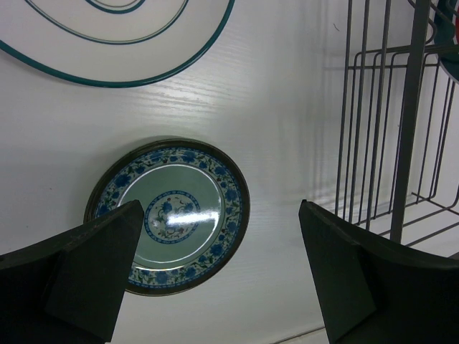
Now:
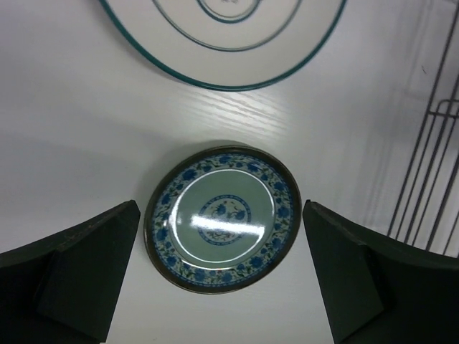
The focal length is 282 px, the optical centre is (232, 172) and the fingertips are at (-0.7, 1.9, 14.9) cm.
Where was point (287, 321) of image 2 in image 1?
[262, 297]
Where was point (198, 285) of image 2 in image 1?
[161, 288]
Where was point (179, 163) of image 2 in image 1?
[106, 171]
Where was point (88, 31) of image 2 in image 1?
out of view
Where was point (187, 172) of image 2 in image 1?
[119, 178]
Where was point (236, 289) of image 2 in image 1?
[202, 281]
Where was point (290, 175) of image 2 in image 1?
[228, 158]
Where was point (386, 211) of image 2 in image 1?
[331, 169]
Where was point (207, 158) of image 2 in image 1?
[136, 159]
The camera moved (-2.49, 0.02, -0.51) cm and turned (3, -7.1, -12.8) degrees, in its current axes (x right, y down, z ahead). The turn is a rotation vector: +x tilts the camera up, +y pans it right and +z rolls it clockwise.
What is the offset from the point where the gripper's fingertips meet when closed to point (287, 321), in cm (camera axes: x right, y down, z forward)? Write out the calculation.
Same point in image 1: (262, 297)
Lens distortion: small
With the camera's turn undone = (262, 297) rotated by (-3, 7.1, 12.8) degrees = (267, 325)
Disparity in x = 267 - 287 = -20 px
Pixels from centre = 267 - 232 = 35 px
Depth = (focal length · move right - pixels from centre · move ahead) / disparity = (282 · (-2.49) - 35 · (-0.51)) / (-20) = (-702.18 - (-17.85)) / (-20) = -684.33 / (-20) = 34.2 cm
Right of the camera ≈ 6.7 cm
Down from the camera ≈ 18.3 cm
Offset = (right, down, depth) - fingertips = (6.7, 18.3, 34.2) - (-0.7, 1.9, 14.9) = (7.4, 16.4, 19.3) cm
Between the fingers? no
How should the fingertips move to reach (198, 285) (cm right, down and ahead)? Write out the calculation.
Same point in image 1: (161, 288)
Lens distortion: small
With the camera's turn undone = (161, 288) rotated by (-3, 7.1, 12.8) degrees = (171, 287)
Disparity in x = 171 - 198 = -27 px
Pixels from centre = 171 - 232 = -61 px
Depth = (focal length · move right - pixels from centre · move ahead) / disparity = (282 · (-2.49) - (-61) · (-0.51)) / (-27) = (-702.18 - 31.11) / (-27) = -733.29 / (-27) = 27.2 cm
Right of the camera = (x - centre x) · depth / focal length = (198 - 232) · 27.2 / 282 = -3.3 cm
Down from the camera = (y - centre y) · depth / focal length = (285 - 172) · 27.2 / 282 = 10.9 cm
Offset = (right, down, depth) - fingertips = (-3.3, 10.9, 27.2) - (-0.7, 1.9, 14.9) = (-2.6, 9.0, 12.3) cm
Between the fingers? no
